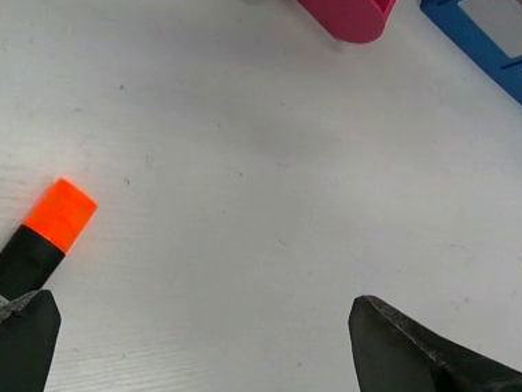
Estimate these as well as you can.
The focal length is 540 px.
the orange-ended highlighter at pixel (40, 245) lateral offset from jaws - left: 8.6 centimetres
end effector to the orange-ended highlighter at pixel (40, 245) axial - 8.9 centimetres
